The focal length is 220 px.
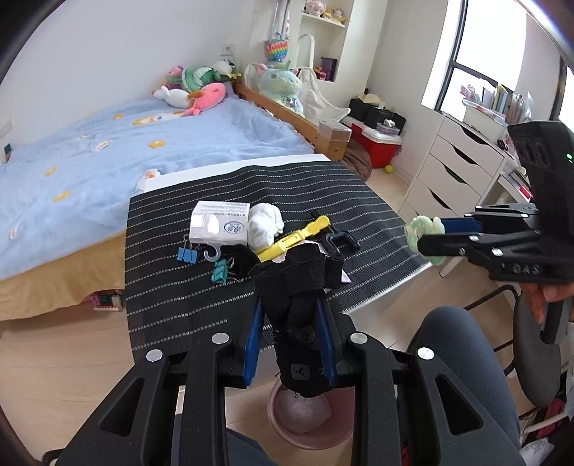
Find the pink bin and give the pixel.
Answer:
[283, 427]

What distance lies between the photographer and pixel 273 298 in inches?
4.01

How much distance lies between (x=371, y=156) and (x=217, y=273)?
155.7 centimetres

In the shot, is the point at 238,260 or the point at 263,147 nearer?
the point at 238,260

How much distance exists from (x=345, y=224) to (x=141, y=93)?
1496mm

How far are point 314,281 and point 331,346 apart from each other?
3.4 centimetres

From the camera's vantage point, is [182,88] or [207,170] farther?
[182,88]

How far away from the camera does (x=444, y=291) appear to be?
0.891 metres

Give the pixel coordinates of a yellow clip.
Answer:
[294, 240]

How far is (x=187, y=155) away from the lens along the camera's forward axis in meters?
0.510

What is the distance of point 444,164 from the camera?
754mm

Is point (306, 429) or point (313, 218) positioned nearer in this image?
point (313, 218)

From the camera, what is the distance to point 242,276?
235mm

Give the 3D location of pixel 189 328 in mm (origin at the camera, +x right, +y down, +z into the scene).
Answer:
(-97, 83, 188)

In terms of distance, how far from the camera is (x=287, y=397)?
502 mm

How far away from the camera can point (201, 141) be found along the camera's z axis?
62.0cm

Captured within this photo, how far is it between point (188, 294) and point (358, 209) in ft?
0.913

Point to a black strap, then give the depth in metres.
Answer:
[298, 287], 0.101 metres

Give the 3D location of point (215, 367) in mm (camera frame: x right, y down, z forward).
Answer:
(-24, 41, 61)

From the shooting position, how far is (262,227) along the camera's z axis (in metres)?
0.236
